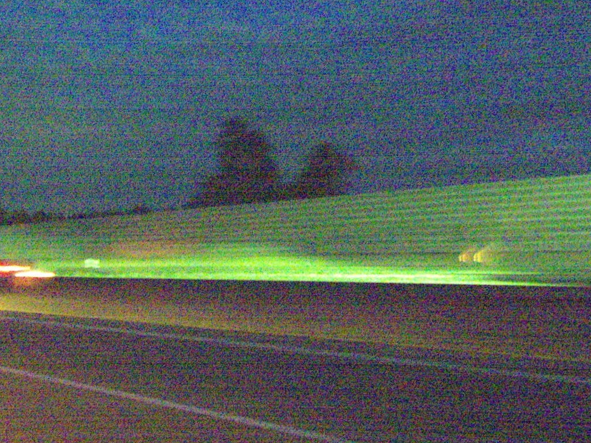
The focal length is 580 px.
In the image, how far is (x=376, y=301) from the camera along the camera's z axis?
32.2ft

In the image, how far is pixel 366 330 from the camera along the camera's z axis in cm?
975

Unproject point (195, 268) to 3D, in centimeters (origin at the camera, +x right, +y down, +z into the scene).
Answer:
(-646, 291, 3676)

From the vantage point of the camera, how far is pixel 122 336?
10453 millimetres

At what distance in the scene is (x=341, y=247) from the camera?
31.8m

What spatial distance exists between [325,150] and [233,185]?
9.54m

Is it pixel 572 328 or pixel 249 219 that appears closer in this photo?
pixel 572 328

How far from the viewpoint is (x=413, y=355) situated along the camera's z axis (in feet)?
28.4

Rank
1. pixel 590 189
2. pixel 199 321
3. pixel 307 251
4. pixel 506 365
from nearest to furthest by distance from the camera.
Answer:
pixel 506 365
pixel 199 321
pixel 590 189
pixel 307 251

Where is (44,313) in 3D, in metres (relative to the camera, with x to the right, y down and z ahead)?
(-6.58, 2.34, 14.27)

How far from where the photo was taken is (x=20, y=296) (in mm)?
15200

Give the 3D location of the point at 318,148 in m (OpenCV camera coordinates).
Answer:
(1.99, -6.80, 57.75)

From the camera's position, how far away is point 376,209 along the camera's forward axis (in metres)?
30.8

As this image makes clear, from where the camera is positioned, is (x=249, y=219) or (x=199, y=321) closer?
(x=199, y=321)

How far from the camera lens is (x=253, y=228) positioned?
34.7 metres

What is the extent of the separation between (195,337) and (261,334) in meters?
1.24

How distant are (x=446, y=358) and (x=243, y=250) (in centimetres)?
2708

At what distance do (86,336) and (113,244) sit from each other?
32.2 meters

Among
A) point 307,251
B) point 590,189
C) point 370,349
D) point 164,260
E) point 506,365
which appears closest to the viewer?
point 506,365

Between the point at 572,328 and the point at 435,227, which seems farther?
the point at 435,227

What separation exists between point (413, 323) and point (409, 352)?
0.60 meters

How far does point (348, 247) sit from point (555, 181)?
976cm

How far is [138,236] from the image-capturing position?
1569 inches
